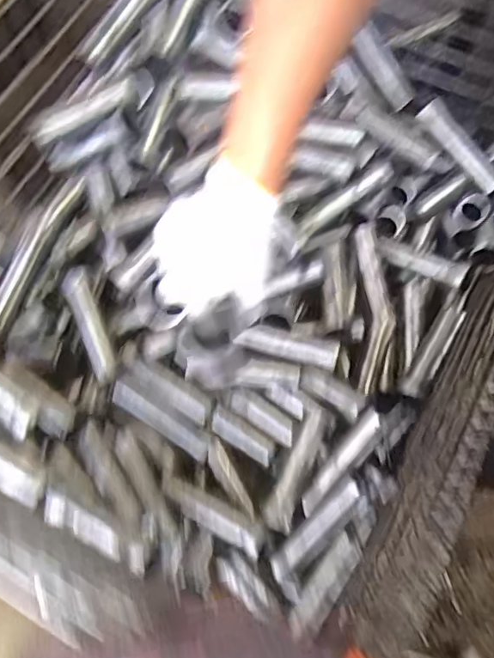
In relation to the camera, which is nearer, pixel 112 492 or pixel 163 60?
pixel 112 492

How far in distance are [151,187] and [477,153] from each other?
566 millimetres

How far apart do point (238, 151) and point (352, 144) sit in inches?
23.65

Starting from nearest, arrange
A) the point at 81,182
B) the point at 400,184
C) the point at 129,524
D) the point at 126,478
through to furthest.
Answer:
1. the point at 129,524
2. the point at 126,478
3. the point at 81,182
4. the point at 400,184

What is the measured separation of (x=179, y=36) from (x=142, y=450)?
2.198 feet

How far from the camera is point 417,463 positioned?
0.834m

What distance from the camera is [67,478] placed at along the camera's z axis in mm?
847

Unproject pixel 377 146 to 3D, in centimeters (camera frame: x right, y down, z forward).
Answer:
(22.2, -31.2, 100.5)

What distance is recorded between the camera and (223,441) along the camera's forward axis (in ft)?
3.114

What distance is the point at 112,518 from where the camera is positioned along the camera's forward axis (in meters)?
0.766

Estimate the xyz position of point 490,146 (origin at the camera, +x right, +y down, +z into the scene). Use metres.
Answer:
(0.424, -0.318, 1.037)

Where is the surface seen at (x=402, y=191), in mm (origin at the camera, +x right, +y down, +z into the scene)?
(278, -245, 1053)

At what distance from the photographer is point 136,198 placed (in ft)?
3.024

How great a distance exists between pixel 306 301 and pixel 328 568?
1.706 feet

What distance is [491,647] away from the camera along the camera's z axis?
100.9 cm

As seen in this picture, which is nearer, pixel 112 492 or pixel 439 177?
pixel 112 492

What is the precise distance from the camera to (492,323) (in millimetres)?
894

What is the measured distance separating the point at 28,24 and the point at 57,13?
47 mm

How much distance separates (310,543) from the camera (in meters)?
0.856

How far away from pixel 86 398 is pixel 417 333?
1.915ft

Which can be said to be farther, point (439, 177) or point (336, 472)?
point (439, 177)

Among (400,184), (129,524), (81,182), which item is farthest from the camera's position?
(400,184)

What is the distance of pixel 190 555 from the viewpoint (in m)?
0.823
